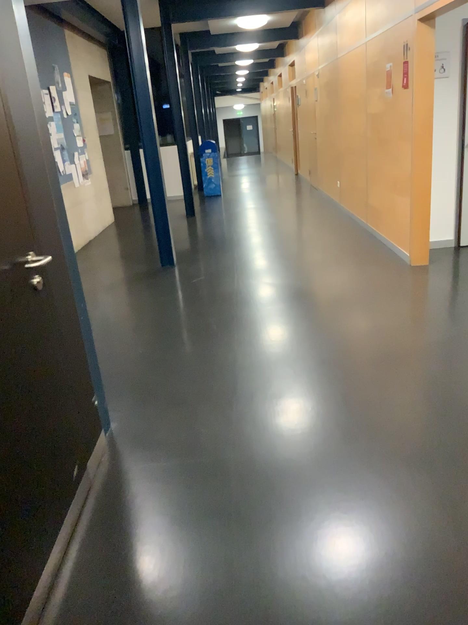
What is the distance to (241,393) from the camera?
9.40 feet

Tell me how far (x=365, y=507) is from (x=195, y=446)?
0.83 metres

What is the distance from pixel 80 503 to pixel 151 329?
1877mm

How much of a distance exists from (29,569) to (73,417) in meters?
0.61

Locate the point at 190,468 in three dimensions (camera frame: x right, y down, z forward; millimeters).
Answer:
(-186, 709, 2262)

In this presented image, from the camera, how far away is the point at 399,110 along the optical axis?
15.1 ft

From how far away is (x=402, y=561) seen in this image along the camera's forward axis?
1691 mm

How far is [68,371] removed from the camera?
2.09m

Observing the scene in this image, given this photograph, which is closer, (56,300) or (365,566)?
(365,566)

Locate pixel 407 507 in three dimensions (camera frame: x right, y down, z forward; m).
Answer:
(0.64, 0.74, 1.91)

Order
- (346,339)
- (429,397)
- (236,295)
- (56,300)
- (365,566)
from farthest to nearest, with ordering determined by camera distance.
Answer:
(236,295)
(346,339)
(429,397)
(56,300)
(365,566)

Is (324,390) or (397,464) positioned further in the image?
(324,390)

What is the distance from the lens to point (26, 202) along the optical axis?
1.79m

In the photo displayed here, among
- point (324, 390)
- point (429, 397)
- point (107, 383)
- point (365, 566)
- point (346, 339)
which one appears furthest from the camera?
point (346, 339)

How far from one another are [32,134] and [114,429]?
4.79 ft

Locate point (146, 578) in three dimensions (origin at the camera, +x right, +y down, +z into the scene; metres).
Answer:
(-0.29, 0.90, 1.72)

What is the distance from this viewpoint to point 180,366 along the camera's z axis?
3250mm

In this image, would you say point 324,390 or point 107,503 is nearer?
point 107,503

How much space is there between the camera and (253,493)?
2068mm

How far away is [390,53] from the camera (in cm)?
463

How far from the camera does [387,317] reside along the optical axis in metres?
3.64

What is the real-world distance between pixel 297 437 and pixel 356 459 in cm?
30

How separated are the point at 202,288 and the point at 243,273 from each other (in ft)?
1.63
